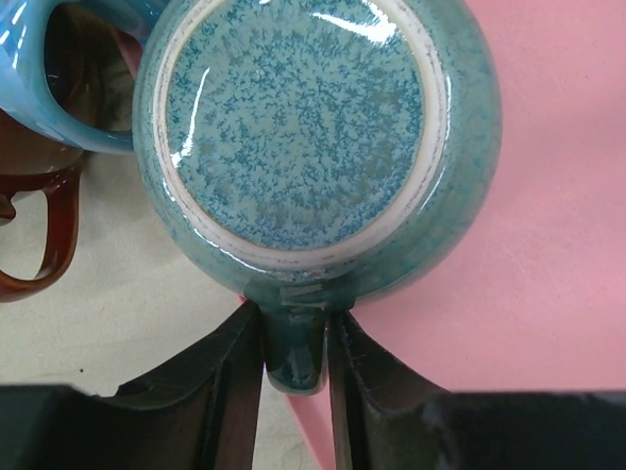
depth from camera for the spot at column 347, row 80
Options: 19 cm | 10 cm
Answer: 10 cm
What is the depth value of the spot at column 229, row 186?
Options: 15 cm | 7 cm | 11 cm | 21 cm
Answer: 11 cm
The spot at column 159, row 251 closer than 49 cm to the lens?
Options: Yes | No
Answer: Yes
What's the range from the camera to the spot at column 547, row 174?
Options: 11 cm | 16 cm | 25 cm
Answer: 16 cm
What's the z-distance of the spot at column 543, row 459 from the camera?
Answer: 3 cm
